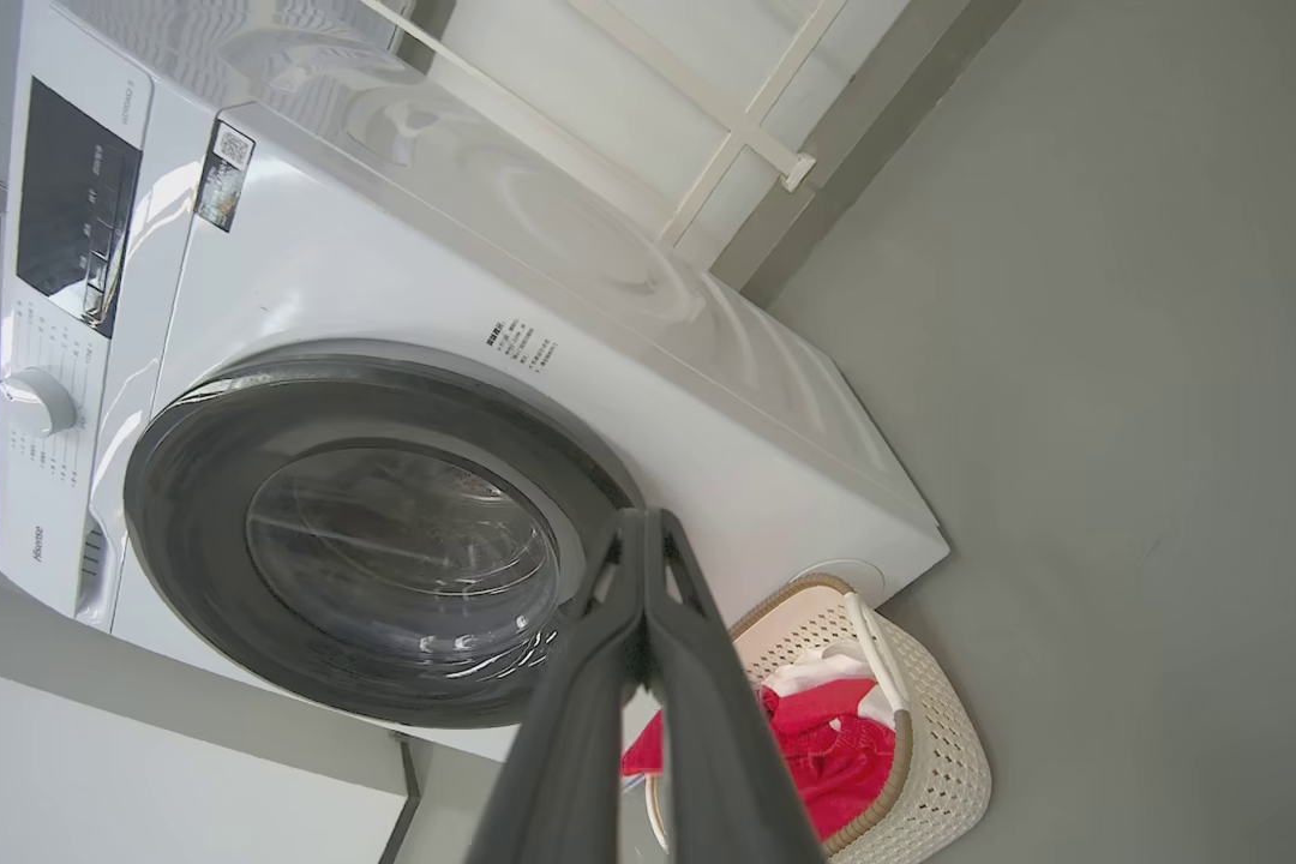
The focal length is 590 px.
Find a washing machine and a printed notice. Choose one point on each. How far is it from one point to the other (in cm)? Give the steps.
Washing machine: pixel (366, 361), depth ~ 41.4 cm
Printed notice: pixel (515, 340), depth ~ 44.3 cm
Difference in the image plane ~ 10.2 cm
Depth difference = 44.3 - 41.4 = 2.9 cm
Distance = sqrt(difference in the image plane**2 + depth difference**2) = sqrt(10.2**2 + 2.9**2) = 10.6 cm
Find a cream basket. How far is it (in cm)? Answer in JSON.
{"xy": [931, 802], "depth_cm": 41.7}
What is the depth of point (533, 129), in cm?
124.3
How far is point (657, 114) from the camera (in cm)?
122.4
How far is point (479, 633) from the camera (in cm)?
68.4
